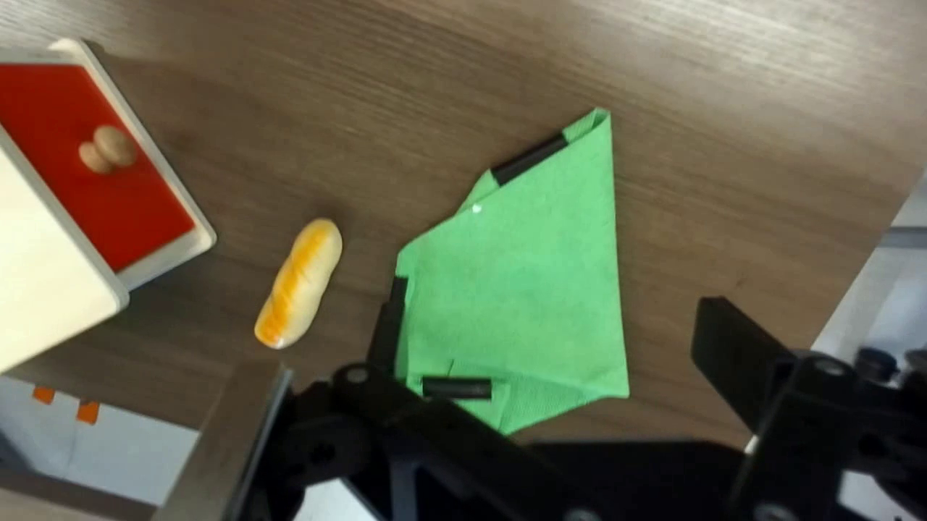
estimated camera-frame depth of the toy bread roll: 35 cm
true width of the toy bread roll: 3 cm
